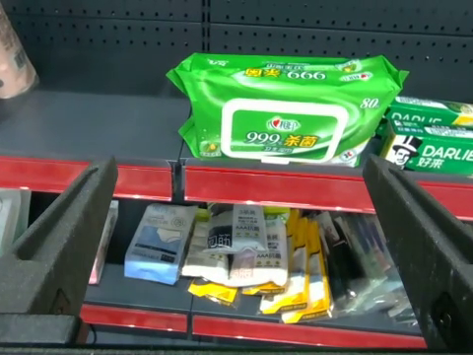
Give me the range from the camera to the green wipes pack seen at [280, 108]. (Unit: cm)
Depth: 30.2 cm.

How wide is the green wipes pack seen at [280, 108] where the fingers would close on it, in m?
It measures about 0.107 m.

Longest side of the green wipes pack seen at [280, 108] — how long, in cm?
Somewhere around 17.8 cm.

